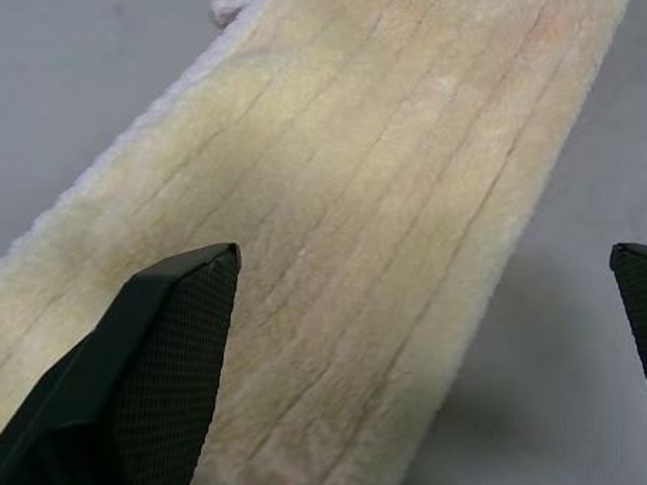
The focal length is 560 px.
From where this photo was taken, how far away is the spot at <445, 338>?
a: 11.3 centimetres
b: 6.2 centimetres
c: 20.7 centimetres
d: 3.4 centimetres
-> a
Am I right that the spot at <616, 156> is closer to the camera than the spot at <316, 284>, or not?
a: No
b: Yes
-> a
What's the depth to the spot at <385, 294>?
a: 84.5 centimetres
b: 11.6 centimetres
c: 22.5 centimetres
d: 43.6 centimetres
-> b
